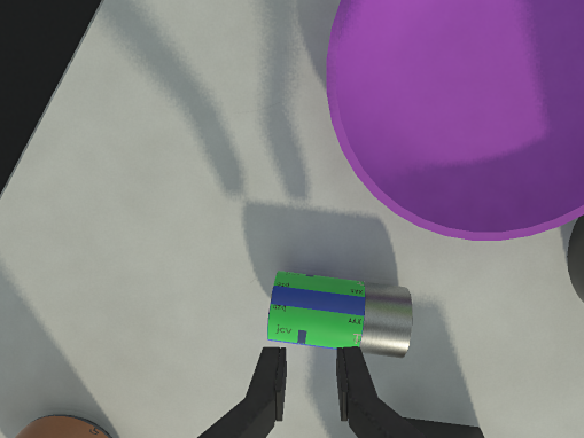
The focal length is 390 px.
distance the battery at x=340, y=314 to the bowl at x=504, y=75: 99 mm
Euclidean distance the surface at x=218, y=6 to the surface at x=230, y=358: 140 mm
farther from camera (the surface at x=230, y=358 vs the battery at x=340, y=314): the surface at x=230, y=358
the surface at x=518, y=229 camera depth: 124 mm
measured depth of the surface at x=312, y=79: 138 mm
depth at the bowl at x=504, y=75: 127 mm
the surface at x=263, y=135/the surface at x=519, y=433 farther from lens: the surface at x=519, y=433
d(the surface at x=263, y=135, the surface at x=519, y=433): 169 mm
